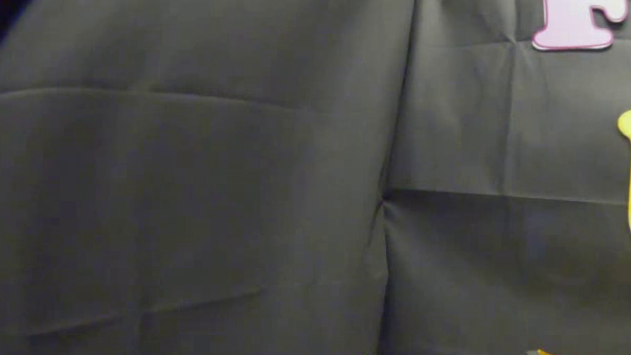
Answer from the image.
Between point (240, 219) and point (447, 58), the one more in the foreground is point (240, 219).
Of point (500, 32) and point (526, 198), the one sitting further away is point (500, 32).
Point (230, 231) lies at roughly 0.615 m from the camera.
